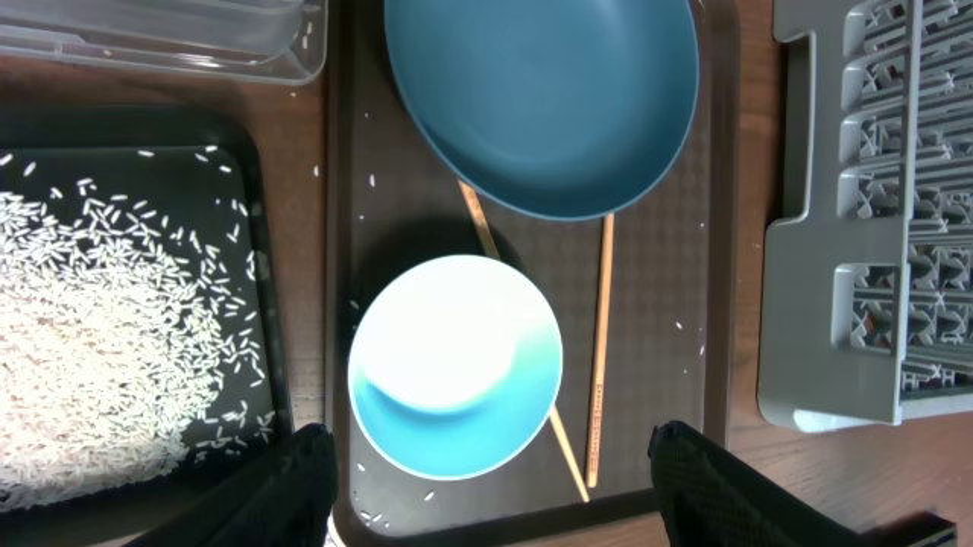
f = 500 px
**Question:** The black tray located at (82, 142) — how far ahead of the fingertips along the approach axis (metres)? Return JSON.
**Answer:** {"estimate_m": 0.165}

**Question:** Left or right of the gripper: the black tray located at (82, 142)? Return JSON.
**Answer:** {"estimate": "left"}

